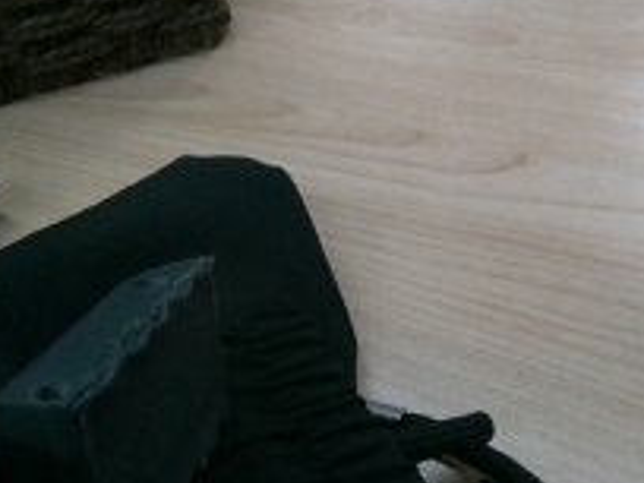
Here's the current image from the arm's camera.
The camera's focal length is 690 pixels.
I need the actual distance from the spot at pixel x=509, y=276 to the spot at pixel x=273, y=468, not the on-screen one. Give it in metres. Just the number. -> 0.089
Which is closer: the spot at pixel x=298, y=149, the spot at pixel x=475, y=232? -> spot at pixel x=475, y=232
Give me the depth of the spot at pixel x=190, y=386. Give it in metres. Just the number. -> 0.085
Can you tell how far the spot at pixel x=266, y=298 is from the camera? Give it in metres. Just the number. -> 0.170
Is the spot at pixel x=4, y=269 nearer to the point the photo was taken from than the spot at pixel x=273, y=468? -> no
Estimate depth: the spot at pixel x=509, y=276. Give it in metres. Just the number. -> 0.178
